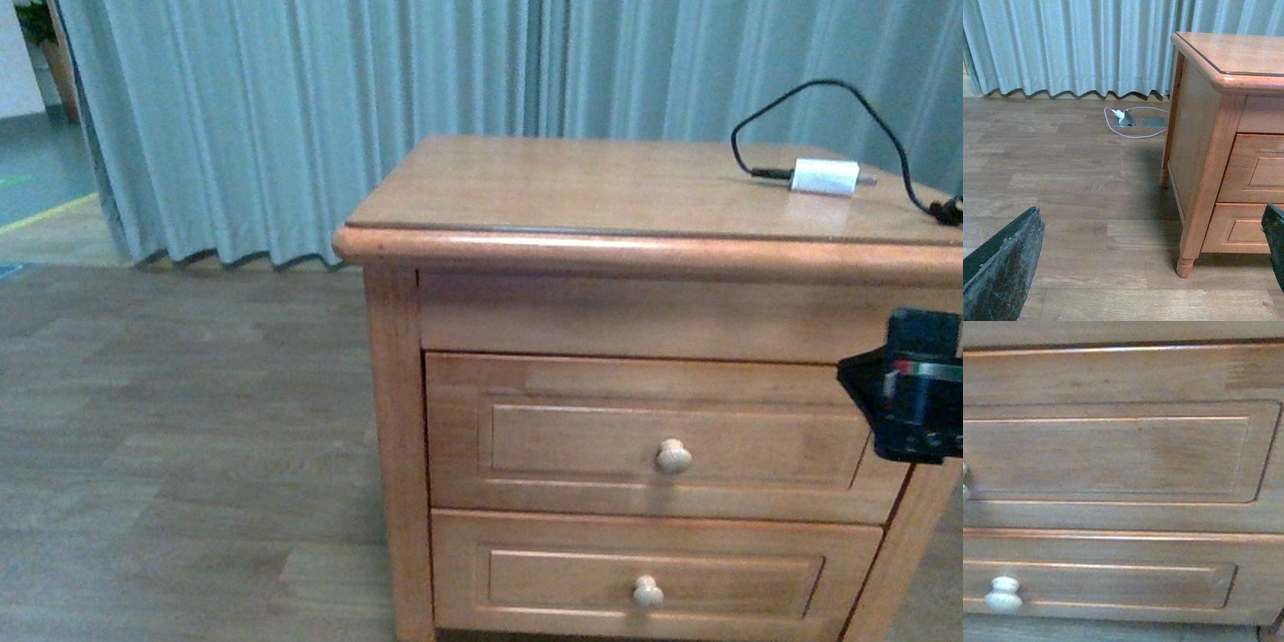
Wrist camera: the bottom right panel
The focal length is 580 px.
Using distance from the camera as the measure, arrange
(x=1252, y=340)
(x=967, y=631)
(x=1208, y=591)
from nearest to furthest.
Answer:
(x=1252, y=340) < (x=1208, y=591) < (x=967, y=631)

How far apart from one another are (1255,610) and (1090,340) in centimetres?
28.5

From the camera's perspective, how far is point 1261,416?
0.232m

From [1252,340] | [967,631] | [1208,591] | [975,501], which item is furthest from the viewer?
[967,631]

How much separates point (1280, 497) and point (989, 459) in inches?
5.36

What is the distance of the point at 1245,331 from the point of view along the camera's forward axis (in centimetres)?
19.1

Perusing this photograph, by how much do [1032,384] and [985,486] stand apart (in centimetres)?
8.6

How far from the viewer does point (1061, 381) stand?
0.702 feet

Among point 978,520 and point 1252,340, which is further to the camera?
point 978,520

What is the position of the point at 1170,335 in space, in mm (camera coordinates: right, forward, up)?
(15, 192, 49)

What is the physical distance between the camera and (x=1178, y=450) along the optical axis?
0.828ft

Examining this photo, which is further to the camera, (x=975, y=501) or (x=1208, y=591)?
(x=1208, y=591)

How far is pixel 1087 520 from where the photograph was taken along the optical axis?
0.313 meters

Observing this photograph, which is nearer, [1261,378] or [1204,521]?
[1261,378]

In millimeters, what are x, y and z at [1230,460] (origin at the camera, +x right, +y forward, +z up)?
(45, 259, 10)

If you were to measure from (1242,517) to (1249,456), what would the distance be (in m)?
0.056

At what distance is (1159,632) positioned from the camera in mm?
561

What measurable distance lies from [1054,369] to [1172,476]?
0.087 metres

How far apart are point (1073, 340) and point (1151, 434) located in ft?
0.207

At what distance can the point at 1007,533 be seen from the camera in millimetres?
328

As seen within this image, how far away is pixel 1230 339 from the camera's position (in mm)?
198

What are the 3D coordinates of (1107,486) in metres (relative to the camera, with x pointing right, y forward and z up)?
(-0.008, 0.281, -0.002)

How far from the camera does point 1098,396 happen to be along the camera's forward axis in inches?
8.73
